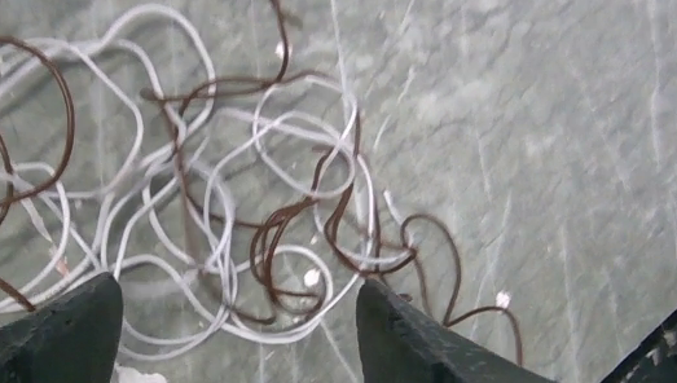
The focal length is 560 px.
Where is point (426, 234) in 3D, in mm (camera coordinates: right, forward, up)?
(39, 263, -20)

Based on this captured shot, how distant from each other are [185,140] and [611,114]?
252 millimetres

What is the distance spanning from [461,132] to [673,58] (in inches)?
7.31

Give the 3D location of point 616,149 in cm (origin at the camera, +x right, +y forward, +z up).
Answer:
(15.6, 34.2, 2.3)

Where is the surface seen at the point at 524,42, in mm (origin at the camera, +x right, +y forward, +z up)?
(96, 312, 78)

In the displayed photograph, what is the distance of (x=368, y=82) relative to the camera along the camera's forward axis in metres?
0.256

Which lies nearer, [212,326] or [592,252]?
[212,326]

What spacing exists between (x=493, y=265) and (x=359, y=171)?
88 millimetres

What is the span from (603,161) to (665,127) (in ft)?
0.210

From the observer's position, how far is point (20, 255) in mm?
172

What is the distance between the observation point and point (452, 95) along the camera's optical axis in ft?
0.922

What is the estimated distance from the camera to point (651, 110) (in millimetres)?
363

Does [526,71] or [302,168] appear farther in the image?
[526,71]

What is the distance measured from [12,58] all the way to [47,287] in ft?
0.259

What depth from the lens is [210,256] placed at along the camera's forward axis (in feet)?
0.678

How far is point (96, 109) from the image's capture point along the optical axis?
19.1 centimetres

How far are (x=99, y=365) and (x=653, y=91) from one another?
1.179ft

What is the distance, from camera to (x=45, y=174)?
18.0cm

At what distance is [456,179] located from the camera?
276 millimetres

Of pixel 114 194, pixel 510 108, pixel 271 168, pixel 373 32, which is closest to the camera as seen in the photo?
pixel 114 194

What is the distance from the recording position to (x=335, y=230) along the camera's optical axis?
0.781ft

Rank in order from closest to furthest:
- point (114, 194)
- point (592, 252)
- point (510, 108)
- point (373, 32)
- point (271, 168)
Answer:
point (114, 194)
point (271, 168)
point (373, 32)
point (510, 108)
point (592, 252)

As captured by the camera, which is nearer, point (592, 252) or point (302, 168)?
point (302, 168)
